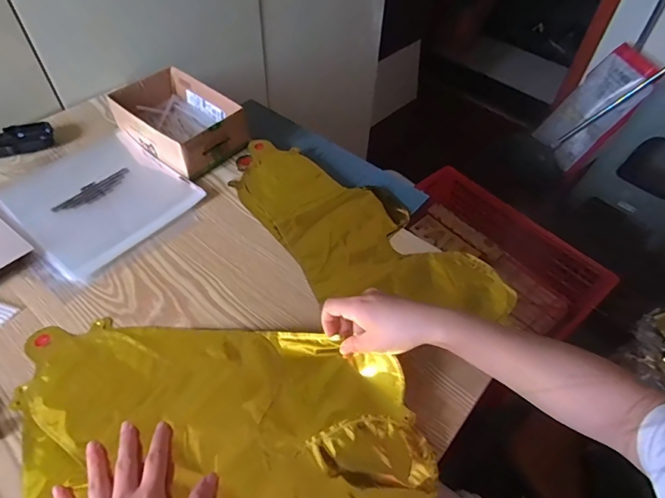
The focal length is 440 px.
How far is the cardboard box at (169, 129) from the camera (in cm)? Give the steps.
Opposite edges: (127, 85), (231, 156)
True size ≈ 19.6 cm
Size in pixels = √((231 − 127)² + (156 − 85)²) = 126 px
Depth = focal length × true size / size in pixels = 440 × 19.6 / 126 = 68.4 cm
